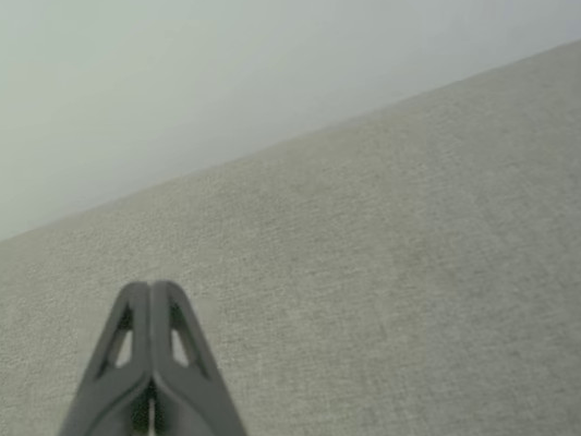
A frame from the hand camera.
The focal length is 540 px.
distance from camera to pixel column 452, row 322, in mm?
It's roughly 259 millimeters from the lens.

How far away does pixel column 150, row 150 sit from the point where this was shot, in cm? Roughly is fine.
Roughly 64 centimeters.

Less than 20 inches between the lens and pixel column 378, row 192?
Yes.

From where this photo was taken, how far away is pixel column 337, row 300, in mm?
Pixel column 337, row 300 sits about 285 millimeters away.

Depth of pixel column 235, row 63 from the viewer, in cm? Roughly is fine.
I'd estimate 60 centimeters.

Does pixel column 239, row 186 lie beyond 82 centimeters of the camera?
No.

